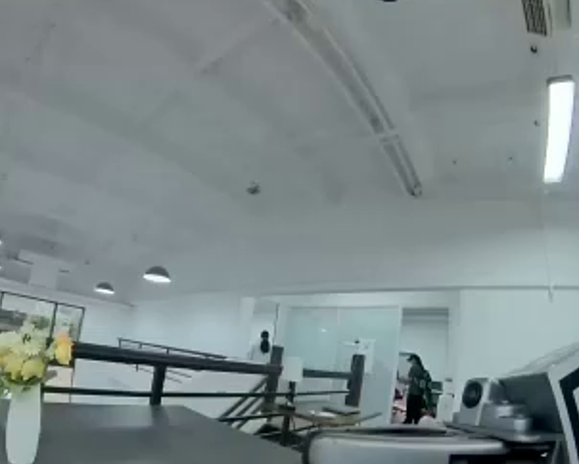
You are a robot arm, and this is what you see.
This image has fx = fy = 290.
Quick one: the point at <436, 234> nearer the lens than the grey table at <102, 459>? no
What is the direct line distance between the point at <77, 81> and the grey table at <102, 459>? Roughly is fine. Roughly 11ft.
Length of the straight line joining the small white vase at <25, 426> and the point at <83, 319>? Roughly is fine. Around 20ft.
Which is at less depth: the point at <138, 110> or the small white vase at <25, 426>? The small white vase at <25, 426> is nearer.
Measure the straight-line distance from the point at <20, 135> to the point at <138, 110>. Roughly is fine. Estimated: 5ft.
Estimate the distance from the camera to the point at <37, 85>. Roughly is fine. 8ft or so.
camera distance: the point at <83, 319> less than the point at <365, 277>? no
